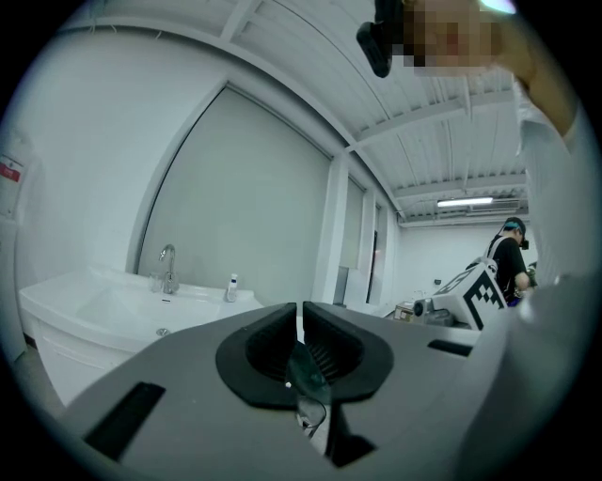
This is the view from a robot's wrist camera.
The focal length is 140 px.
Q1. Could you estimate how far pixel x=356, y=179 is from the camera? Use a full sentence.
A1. Seen from the camera, pixel x=356, y=179 lies at a depth of 2275 millimetres.

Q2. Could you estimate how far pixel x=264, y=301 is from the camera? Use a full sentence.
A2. Seen from the camera, pixel x=264, y=301 lies at a depth of 1149 millimetres.

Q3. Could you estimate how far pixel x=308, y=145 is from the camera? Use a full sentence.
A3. Seen from the camera, pixel x=308, y=145 lies at a depth of 1551 millimetres.

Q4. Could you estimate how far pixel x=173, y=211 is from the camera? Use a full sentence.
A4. Seen from the camera, pixel x=173, y=211 lies at a depth of 731 millimetres.

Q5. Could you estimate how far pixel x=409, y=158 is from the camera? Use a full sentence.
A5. Seen from the camera, pixel x=409, y=158 lies at a depth of 1787 millimetres.

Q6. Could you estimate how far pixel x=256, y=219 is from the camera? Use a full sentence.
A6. Seen from the camera, pixel x=256, y=219 lies at a depth of 1128 millimetres.

